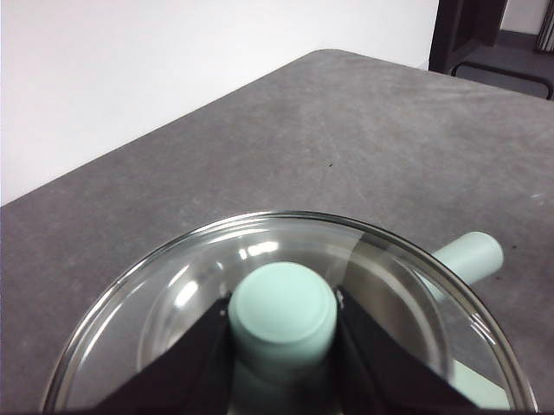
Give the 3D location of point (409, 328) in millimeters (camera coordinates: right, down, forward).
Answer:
(53, 51, 166)

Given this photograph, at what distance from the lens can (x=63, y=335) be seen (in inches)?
14.46

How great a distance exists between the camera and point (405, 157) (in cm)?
54.9

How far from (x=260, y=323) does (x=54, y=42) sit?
539mm

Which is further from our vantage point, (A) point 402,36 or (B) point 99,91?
(A) point 402,36

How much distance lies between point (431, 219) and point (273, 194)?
0.636ft

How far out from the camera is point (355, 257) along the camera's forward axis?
18.5cm

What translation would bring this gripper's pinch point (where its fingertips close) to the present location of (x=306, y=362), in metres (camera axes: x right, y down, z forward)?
(0.006, 0.013, -0.032)

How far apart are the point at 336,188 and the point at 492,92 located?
1.236ft

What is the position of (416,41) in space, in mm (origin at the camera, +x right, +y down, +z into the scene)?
(403, -507, 1197)

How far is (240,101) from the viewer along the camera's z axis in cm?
70.6

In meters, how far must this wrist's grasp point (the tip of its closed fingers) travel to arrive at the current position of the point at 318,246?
0.056

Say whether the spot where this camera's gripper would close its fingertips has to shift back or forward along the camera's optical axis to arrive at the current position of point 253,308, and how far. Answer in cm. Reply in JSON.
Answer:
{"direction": "back", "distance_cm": 2.9}

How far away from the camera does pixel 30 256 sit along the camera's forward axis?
0.448 metres

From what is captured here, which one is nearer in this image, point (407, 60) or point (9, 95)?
point (9, 95)

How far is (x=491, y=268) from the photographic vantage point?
26.3 centimetres

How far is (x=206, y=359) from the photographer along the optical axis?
0.082 metres

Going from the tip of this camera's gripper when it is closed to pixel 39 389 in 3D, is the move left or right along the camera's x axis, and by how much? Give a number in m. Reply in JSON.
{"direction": "left", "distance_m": 0.204}

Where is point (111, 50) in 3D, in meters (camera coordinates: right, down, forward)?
(-0.239, -0.219, 0.549)

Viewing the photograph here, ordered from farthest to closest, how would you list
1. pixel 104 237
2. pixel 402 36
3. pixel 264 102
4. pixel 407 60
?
pixel 407 60, pixel 402 36, pixel 264 102, pixel 104 237

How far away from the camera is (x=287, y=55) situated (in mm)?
810

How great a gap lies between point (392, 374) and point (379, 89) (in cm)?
69.7

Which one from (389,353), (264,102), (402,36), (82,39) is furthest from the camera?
(402,36)

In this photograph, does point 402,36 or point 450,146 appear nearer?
point 450,146

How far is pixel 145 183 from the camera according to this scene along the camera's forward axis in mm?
538

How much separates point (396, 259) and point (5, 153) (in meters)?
0.525

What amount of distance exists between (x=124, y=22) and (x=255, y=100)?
0.792 ft
